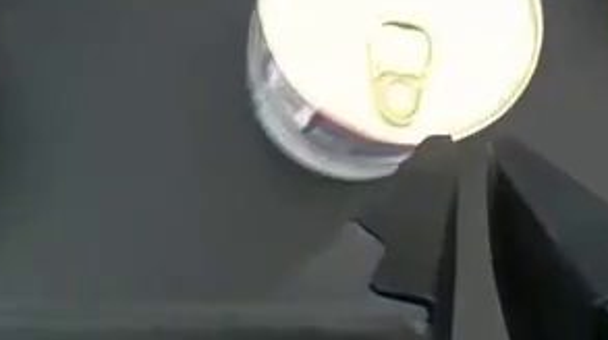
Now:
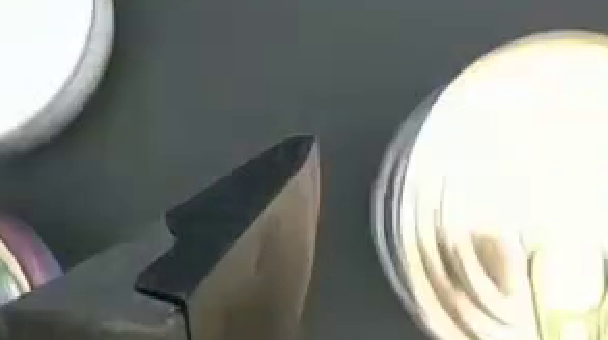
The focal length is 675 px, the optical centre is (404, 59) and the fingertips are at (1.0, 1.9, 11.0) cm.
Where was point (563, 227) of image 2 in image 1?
[400, 9]
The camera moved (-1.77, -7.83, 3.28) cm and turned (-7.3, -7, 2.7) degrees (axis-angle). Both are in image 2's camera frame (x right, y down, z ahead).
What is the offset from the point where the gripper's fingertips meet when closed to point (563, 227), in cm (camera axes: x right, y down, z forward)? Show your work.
In image 1: (400, 9)
Lens distortion: small
Without the rotation = (400, 9) rotated by (7.3, 7, -2.7) degrees = (479, -81)
Disparity in y = -81 - 227 = -308 px
Pixels from centre = -81 - 59 = -140 px
Depth = (focal length * move down - pixels from centre * move ahead) / disparity = (675 * (-7.83) - (-140) * 3.28) / (-308) = (-5285.25 - (-459.2)) / (-308) = -4826.05 / (-308) = 15.7 cm
Right of the camera = (x - centre x) * depth / focal length = (563 - 404) * 15.7 / 675 = 3.7 cm
Down from the camera = (y - centre y) * depth / focal length = (227 - 59) * 15.7 / 675 = 3.9 cm
From the fingertips = (right, down, depth) - fingertips = (3.7, 3.9, 15.7) - (1.0, 1.9, 11.0) = (2.7, 2.0, 4.7) cm
Between the fingers? no
